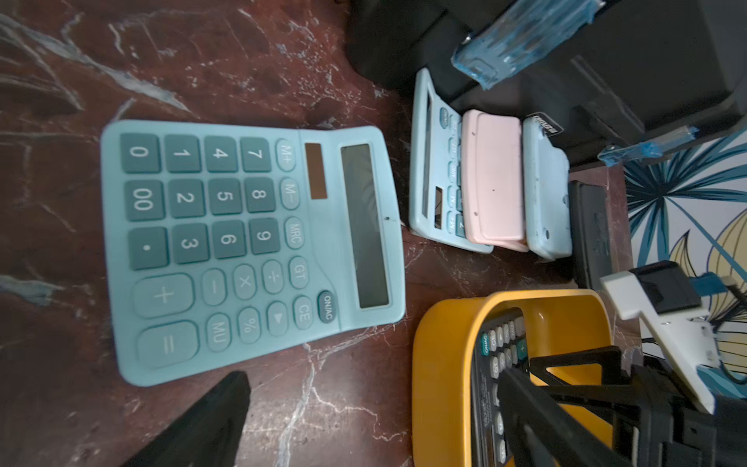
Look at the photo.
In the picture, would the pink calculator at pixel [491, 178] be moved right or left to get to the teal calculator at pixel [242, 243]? left
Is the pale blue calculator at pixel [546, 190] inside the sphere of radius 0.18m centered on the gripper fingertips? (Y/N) N
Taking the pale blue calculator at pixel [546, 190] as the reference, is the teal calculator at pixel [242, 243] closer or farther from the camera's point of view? closer
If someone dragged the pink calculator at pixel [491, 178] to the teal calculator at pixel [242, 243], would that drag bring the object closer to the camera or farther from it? closer
